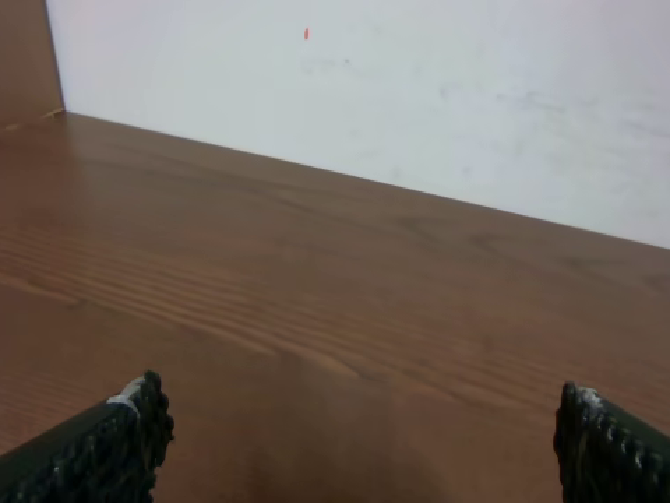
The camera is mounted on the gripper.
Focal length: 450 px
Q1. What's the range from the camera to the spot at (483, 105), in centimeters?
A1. 54.7

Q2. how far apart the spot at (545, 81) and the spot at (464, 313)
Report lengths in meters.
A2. 0.311

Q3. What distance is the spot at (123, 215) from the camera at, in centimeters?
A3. 46.8

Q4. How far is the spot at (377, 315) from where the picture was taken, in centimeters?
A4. 38.3

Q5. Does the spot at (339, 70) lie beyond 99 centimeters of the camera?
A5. No

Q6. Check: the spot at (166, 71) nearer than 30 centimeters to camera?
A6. No

